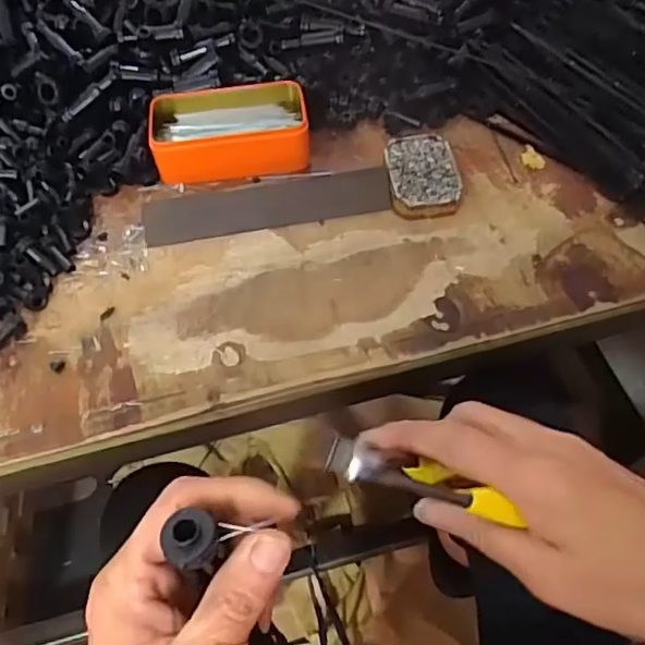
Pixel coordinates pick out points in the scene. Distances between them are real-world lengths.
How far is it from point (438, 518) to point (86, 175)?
449 mm

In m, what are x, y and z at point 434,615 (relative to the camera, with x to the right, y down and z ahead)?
(0.175, 0.457, 0.967)

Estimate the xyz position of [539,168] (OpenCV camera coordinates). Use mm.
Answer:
(198, -140, 563)

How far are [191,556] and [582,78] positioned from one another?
0.580 metres

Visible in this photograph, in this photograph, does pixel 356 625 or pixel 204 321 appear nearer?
pixel 204 321

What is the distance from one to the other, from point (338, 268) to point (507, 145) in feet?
0.696

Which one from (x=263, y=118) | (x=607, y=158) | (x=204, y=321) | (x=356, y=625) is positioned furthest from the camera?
(x=356, y=625)

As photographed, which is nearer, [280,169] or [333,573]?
[280,169]

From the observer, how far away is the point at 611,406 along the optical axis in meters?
0.978

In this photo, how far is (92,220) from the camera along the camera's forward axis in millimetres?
556

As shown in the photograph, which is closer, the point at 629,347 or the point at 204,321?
the point at 204,321

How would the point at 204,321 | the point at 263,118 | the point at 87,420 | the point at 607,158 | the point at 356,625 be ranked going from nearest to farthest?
1. the point at 87,420
2. the point at 204,321
3. the point at 607,158
4. the point at 263,118
5. the point at 356,625

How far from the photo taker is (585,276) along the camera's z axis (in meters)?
0.498

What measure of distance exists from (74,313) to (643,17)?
582mm

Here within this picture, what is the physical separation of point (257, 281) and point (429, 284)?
142 millimetres

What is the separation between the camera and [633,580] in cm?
23.4

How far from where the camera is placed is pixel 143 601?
225mm

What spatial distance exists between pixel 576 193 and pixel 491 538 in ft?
1.242

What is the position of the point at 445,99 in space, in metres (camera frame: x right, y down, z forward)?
(0.118, -0.215, 0.597)

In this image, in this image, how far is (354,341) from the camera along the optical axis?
47.5cm

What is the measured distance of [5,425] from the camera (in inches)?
17.61

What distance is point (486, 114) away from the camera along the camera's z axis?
1.960 feet

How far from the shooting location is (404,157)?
1.830 feet
